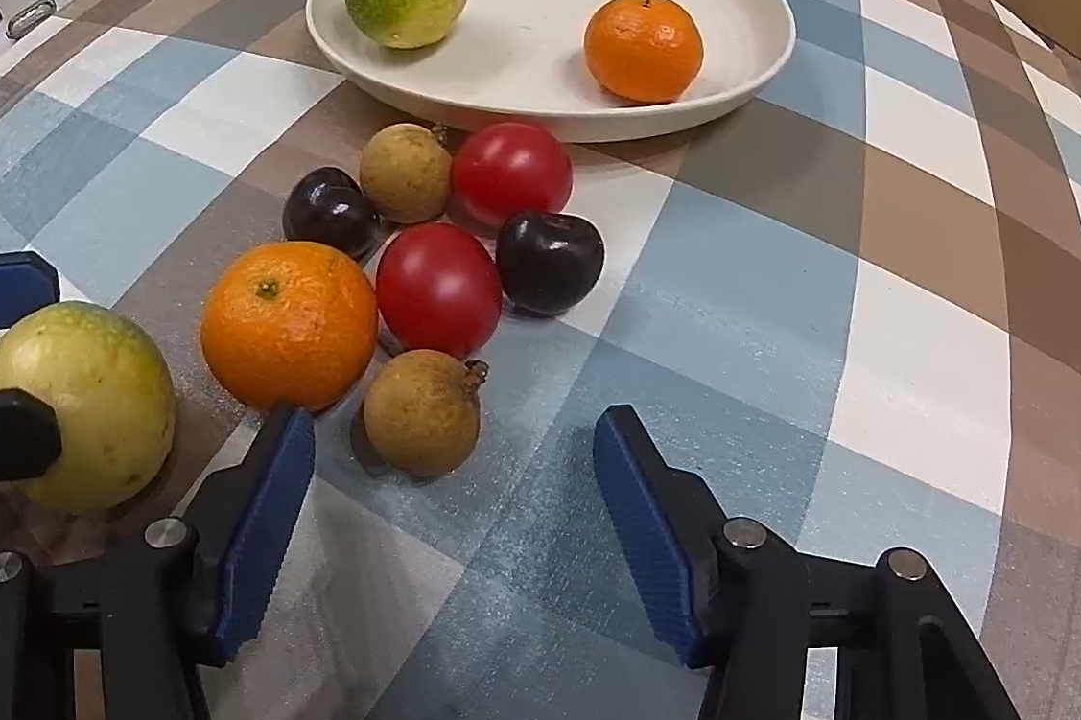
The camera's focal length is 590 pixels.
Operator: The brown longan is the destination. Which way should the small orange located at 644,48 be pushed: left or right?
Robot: left
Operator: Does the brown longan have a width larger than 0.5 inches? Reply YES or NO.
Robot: YES
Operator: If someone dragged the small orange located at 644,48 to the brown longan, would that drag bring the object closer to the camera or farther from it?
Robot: closer
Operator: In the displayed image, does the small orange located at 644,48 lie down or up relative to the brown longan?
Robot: up
